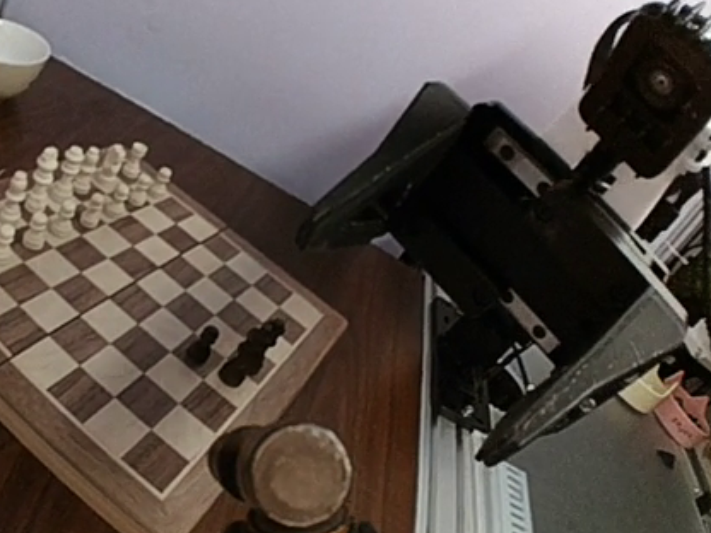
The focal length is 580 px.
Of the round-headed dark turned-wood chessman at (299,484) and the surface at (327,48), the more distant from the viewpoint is the surface at (327,48).
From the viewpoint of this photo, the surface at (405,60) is 67.7 centimeters away.
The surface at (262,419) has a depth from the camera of 37.5 centimeters.
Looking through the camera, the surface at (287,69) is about 69.5 centimeters away.
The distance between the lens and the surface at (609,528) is 53.6 centimeters.
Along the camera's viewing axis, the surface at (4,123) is 48.7 centimeters out.
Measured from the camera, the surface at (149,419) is 32.1 centimeters away.
